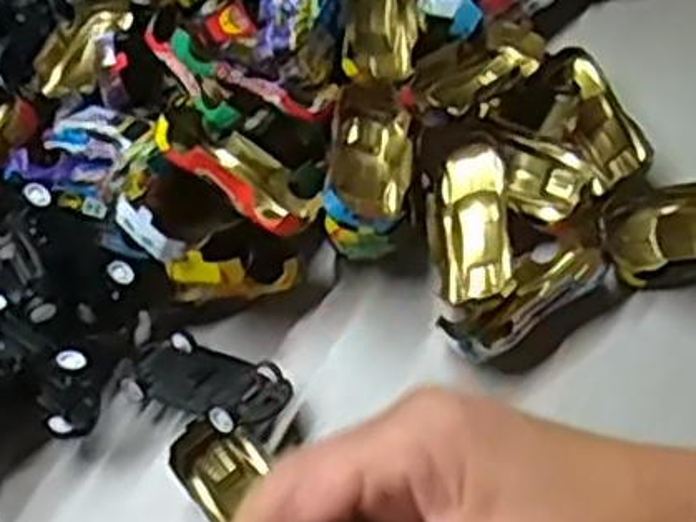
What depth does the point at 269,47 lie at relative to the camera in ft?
1.327

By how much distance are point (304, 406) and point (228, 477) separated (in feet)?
0.125

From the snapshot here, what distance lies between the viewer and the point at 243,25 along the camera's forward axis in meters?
0.421

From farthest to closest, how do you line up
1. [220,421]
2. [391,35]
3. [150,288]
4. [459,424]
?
[391,35] > [150,288] > [220,421] > [459,424]

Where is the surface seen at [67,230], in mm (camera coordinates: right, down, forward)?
(-101, -11, 390)

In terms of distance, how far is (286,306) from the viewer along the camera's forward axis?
1.308ft

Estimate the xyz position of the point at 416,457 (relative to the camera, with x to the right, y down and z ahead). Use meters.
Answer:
(0.016, 0.047, 0.255)

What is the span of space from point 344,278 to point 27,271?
0.373 ft

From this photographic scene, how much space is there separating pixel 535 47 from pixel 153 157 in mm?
153

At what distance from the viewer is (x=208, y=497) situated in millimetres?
353

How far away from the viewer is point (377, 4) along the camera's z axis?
0.441 metres

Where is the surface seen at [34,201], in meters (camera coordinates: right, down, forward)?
(-0.109, -0.020, 0.375)

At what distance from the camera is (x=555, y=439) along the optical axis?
0.262 metres

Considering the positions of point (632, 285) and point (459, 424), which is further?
point (632, 285)

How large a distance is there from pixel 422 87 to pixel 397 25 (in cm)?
3.8

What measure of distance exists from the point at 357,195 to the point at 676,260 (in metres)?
0.113

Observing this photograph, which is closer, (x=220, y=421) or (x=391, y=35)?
(x=220, y=421)

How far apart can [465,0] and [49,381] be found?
0.209m

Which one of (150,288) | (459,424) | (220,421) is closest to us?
(459,424)

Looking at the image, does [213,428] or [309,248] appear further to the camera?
[309,248]

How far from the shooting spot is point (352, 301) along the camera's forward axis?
39.5cm

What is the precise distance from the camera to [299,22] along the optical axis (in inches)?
15.88

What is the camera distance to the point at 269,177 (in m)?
0.396
